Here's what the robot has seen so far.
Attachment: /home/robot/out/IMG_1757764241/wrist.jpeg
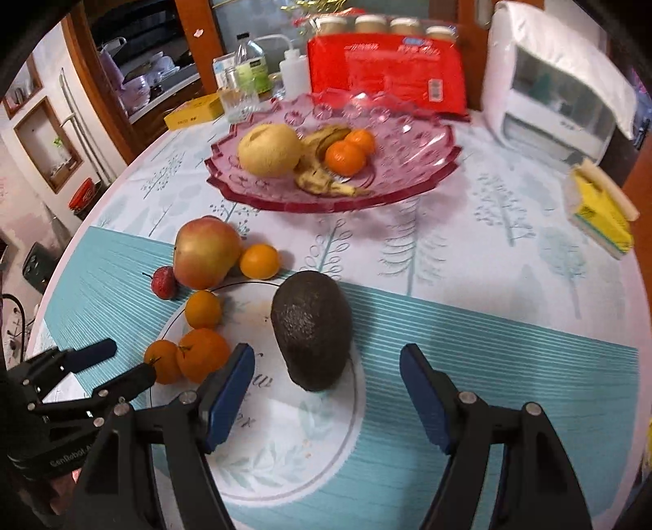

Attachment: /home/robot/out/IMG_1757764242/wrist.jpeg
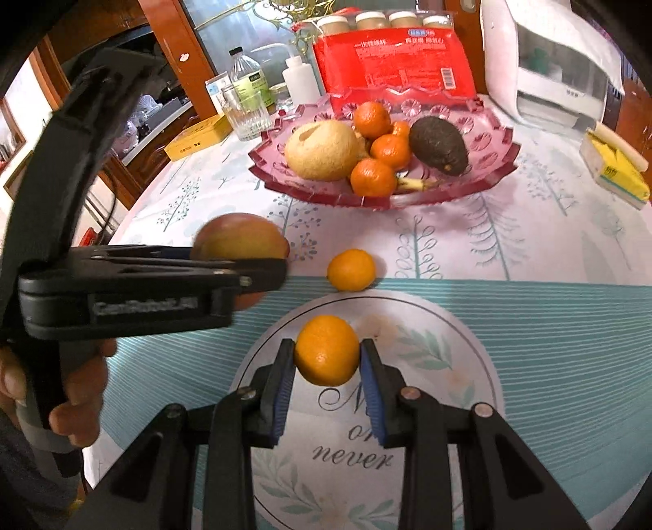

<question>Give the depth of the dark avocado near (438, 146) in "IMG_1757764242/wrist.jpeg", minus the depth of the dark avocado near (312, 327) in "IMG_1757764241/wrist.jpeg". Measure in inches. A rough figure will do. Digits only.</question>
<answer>2</answer>
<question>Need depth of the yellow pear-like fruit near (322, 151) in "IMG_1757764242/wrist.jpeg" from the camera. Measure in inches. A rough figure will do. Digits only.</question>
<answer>8</answer>
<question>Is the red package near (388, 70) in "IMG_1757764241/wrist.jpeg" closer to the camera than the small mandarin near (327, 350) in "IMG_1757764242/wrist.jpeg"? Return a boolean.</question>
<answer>False</answer>
